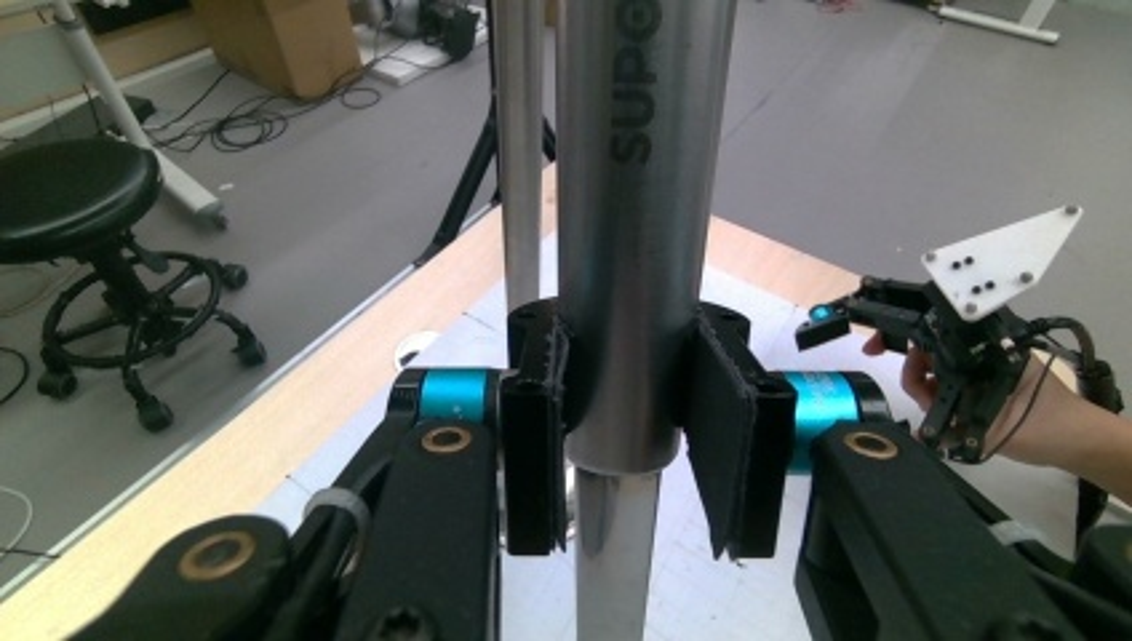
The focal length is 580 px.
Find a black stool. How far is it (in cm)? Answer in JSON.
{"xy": [81, 185], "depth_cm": 95.4}
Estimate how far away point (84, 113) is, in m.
1.78
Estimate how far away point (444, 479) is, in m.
0.06
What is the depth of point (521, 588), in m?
0.38
